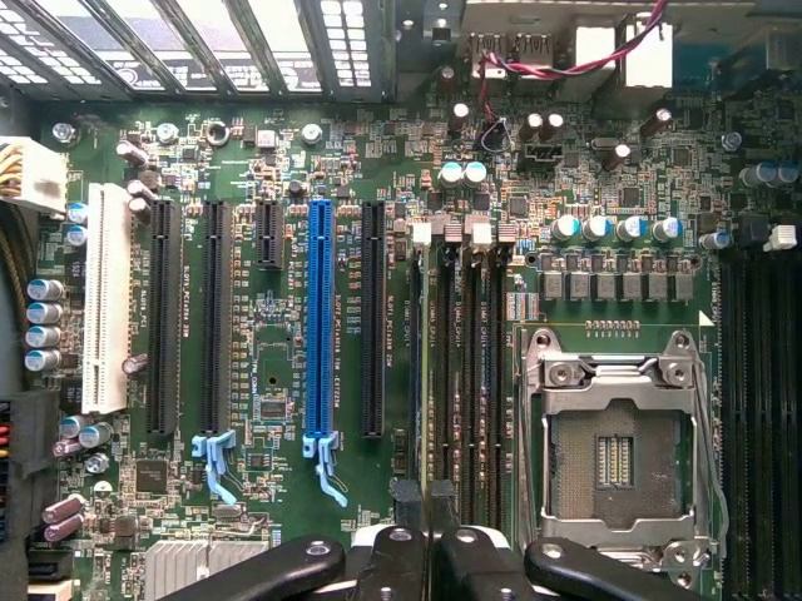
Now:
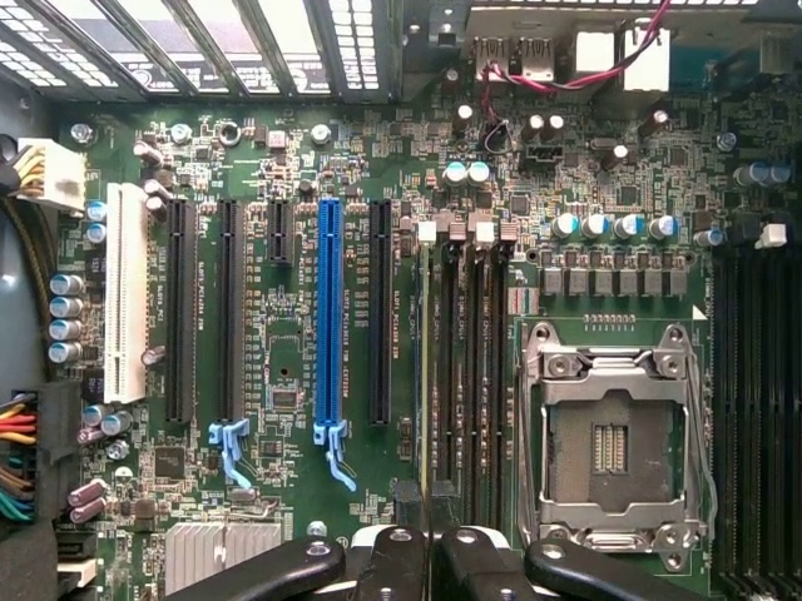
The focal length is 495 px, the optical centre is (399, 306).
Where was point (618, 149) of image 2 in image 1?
[620, 148]
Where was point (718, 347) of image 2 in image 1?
[727, 354]
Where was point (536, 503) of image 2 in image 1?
[538, 520]
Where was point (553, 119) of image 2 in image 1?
[552, 118]
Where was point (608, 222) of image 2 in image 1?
[610, 224]
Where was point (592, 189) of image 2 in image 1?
[593, 190]
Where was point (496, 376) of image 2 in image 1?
[495, 385]
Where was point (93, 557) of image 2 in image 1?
[69, 578]
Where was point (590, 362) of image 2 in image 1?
[593, 370]
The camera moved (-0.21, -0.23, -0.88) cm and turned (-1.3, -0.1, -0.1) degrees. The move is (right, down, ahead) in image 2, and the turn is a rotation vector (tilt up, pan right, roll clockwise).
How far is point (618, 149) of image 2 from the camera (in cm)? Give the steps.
In image 1: (620, 148)
Lens distortion: small
Without the rotation = (620, 148) rotated by (1.3, 0.1, 0.1) degrees = (623, 136)
Disparity in y = 136 − 149 = -13 px
Pixels from centre = 136 − 306 = -170 px
Depth = (focal length × move down − pixels from centre × move ahead) / disparity = (495 × (-0.23) − (-170) × (-0.88)) / (-13) = (-113.85 − 149.6) / (-13) = -263.45 / (-13) = 20.3 cm
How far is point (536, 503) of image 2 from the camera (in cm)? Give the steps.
In image 1: (538, 520)
Lens distortion: small
Without the rotation = (538, 520) rotated by (1.3, 0.1, 0.1) degrees = (537, 507)
Disparity in y = 507 − 503 = 4 px, too small to triangulate
Estimated depth ≈ 20.5 cm
